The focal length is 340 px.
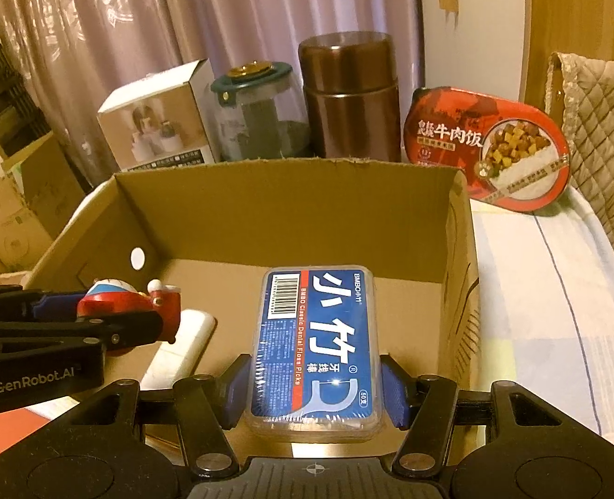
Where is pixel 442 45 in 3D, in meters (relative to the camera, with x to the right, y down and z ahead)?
(0.362, -0.567, 0.780)

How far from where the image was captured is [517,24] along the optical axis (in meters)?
0.349

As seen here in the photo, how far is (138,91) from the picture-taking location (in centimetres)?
36.7

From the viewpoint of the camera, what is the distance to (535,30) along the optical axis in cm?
31.8

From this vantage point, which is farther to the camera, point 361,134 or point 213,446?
point 361,134

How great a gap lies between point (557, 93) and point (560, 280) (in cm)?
26.8

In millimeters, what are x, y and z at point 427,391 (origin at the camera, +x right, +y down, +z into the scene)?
(34, 40, 88)

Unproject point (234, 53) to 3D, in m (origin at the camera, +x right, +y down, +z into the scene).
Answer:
(-0.269, -0.738, 1.129)

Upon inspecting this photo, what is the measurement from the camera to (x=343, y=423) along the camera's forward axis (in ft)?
0.347

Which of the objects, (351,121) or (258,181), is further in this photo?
(351,121)

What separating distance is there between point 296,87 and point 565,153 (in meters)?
0.322

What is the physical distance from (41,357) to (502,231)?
40.9cm

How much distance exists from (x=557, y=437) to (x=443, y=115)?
38.7 cm

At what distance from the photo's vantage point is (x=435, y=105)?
36.6 centimetres

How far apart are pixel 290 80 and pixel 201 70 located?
0.387 ft

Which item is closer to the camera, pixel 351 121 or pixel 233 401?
pixel 233 401

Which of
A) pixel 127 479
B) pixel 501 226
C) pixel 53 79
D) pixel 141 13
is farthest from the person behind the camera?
pixel 53 79

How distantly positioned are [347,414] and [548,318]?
0.261m

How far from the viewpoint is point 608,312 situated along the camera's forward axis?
24.7cm

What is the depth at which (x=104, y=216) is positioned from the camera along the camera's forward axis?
0.308 metres

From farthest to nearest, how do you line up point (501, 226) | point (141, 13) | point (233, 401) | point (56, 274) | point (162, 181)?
point (141, 13), point (501, 226), point (162, 181), point (56, 274), point (233, 401)

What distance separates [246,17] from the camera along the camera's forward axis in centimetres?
105.5

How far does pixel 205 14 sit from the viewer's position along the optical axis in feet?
3.319
